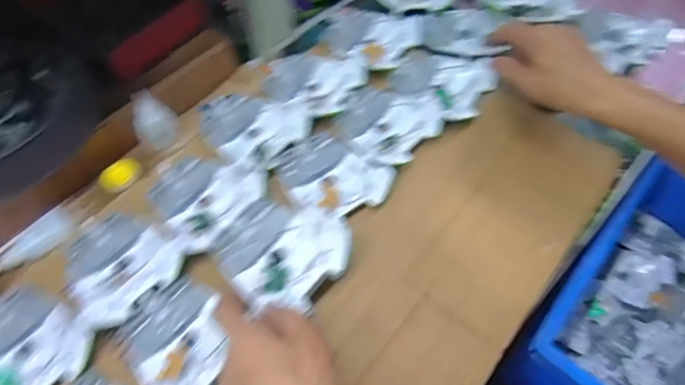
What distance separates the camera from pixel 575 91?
1.470 feet

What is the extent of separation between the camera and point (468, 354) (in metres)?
0.42

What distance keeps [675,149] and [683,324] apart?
0.38 m

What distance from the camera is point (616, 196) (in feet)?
1.67

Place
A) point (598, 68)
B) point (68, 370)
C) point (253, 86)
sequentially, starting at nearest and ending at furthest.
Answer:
point (68, 370), point (598, 68), point (253, 86)

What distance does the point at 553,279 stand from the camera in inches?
18.17

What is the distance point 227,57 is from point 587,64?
401 millimetres

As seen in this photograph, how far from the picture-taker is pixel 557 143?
544mm

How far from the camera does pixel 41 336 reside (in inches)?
16.83

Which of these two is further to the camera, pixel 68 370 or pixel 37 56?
pixel 37 56

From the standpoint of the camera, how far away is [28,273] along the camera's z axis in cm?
46.1

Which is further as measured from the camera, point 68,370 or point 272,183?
point 272,183

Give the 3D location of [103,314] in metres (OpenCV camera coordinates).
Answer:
(-0.207, 0.106, 0.413)

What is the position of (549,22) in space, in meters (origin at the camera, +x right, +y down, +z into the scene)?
(0.270, -0.221, 0.622)

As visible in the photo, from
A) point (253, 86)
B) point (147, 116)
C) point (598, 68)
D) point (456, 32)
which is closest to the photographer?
point (598, 68)

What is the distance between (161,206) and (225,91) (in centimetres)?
17.0

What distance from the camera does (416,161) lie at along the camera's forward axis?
0.51 m

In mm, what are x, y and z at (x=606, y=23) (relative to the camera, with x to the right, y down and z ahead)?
(345, -220, 624)

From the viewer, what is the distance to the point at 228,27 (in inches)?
23.49

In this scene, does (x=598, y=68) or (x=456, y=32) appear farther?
(x=456, y=32)

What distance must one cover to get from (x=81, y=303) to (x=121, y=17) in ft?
1.06

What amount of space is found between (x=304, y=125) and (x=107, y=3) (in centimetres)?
27.6

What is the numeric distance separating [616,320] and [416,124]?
0.41 metres
